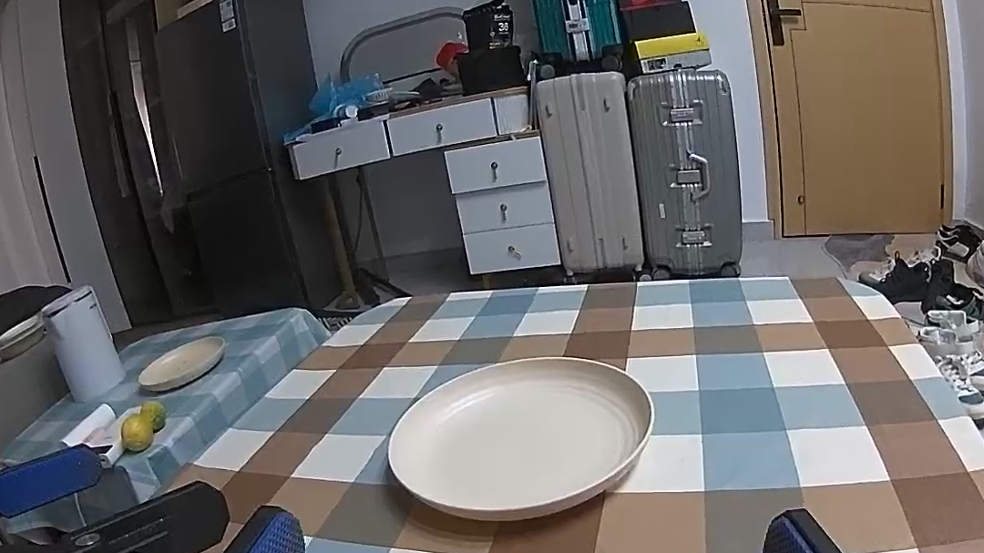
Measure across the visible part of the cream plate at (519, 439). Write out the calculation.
True size ~ 19.7 cm
Edge pixels: (392, 469), (652, 409)
Size in the image = sqrt((652 - 392)**2 + (469 - 409)**2) = 267 px
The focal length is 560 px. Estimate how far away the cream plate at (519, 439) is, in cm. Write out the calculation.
Depth = focal length * true size / size in the image = 560 * 19.7 / 267 = 41.3 cm
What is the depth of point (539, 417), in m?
0.46
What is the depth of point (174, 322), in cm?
245.2
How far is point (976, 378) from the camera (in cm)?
101.4
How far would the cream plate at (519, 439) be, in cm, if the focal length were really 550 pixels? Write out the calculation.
Depth = focal length * true size / size in the image = 550 * 19.7 / 267 = 40.6 cm
